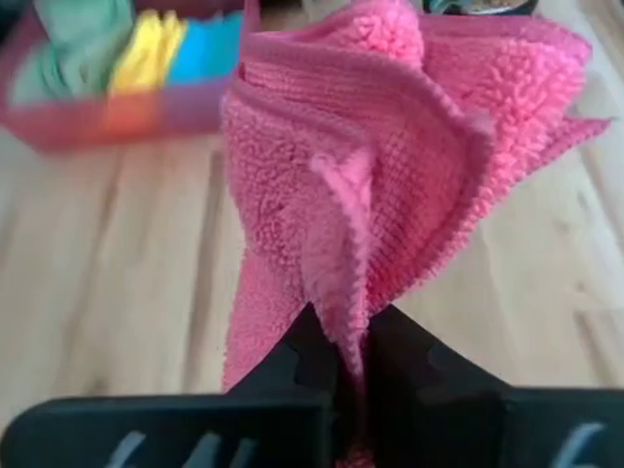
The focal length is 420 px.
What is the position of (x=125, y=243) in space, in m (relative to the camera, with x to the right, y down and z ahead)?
(-0.161, 0.008, 0.361)

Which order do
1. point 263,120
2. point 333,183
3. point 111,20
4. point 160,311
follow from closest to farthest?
point 333,183, point 263,120, point 160,311, point 111,20

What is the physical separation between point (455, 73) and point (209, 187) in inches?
12.08

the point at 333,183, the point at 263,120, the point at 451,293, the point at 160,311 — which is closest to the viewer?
the point at 333,183

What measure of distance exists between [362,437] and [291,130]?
0.225 feet

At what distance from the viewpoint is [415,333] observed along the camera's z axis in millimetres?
78

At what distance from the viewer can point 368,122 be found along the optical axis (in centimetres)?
9.3

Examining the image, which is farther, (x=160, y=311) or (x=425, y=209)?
(x=160, y=311)

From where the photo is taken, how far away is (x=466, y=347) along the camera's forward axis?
0.906ft

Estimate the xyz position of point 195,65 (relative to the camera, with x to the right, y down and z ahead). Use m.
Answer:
(-0.118, -0.171, 0.426)

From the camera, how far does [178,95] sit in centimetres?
36.9

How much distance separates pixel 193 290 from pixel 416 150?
27.5cm

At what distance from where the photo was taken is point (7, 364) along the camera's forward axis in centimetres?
32.0

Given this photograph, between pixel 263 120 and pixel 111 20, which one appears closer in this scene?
pixel 263 120

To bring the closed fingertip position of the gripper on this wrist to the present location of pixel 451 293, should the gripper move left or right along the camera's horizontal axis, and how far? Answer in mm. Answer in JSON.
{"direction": "right", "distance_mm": 88}

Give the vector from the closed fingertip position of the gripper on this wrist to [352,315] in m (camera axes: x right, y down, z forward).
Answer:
(-0.002, -0.004, -0.031)

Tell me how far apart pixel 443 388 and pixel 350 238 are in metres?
0.030

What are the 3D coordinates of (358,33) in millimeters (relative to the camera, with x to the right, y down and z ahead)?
(11, -47, 98)

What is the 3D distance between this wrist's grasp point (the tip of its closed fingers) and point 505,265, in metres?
0.230

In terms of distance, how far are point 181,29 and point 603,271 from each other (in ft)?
1.477

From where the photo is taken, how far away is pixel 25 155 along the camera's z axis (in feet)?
1.438

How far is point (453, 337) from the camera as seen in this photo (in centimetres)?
28.1

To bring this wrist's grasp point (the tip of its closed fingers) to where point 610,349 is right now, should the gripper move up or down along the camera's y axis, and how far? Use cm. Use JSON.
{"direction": "down", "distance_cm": 5.3}

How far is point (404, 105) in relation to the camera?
0.087m

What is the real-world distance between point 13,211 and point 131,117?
14.8 centimetres

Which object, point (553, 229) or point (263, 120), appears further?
point (553, 229)

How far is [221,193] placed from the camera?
373 mm
